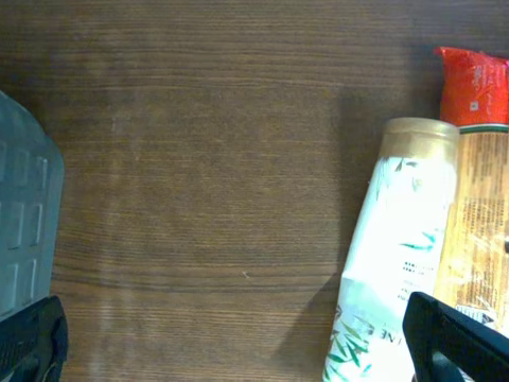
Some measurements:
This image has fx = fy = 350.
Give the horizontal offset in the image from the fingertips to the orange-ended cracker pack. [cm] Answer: 18.0 cm to the right, approximately.
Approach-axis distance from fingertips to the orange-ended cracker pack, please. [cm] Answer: That'd be 16.4 cm.
